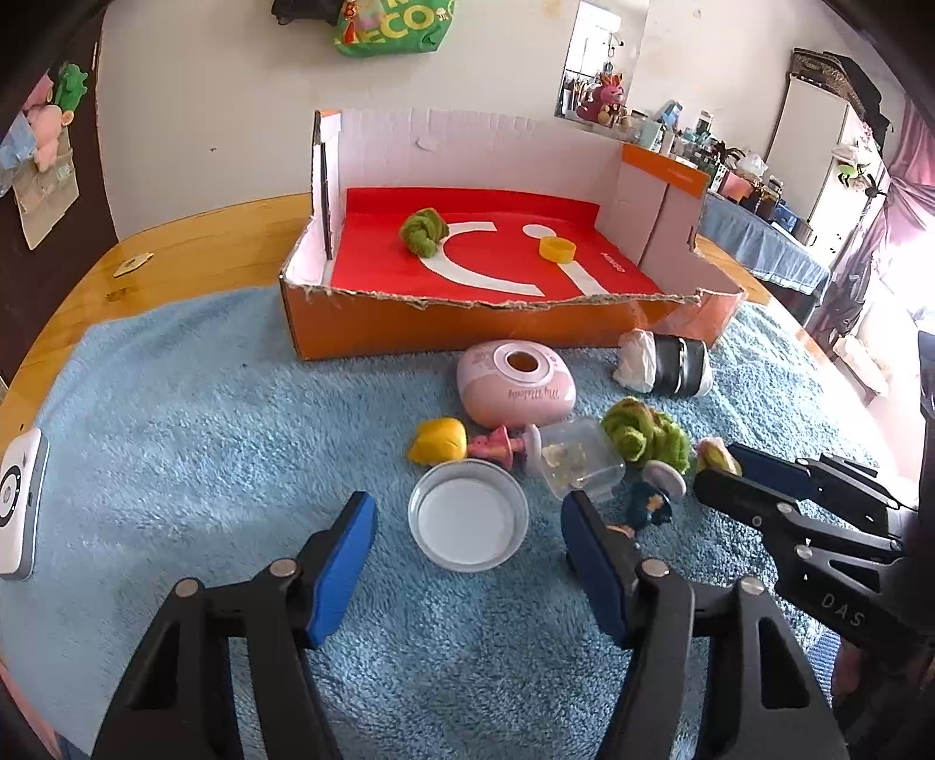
Along the camera's axes, how far is it from the yellow cap at (556, 249) to the pink round case at (518, 383) in each of left/right, up/down and forward/back?
5.0 cm left / 11.7 cm down / 12.1 cm back.
Is the pink small toy at (494, 447) supposed to come closer to the camera or go farther from the camera to get to the green fluffy ball at (423, 233)?
Farther.
Is the pink round case at (518, 383) narrow enough to grasp if the fingers open to 4 cm? Write 1 for yes and 0 for no.
0
